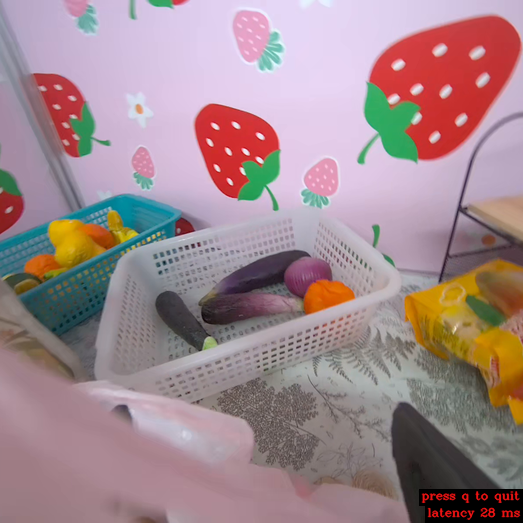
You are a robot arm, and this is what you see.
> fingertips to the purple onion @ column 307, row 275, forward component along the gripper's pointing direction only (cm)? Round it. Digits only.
32
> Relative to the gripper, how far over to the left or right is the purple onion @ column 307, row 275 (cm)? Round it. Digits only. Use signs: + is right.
7
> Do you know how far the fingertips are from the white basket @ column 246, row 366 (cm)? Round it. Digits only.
25
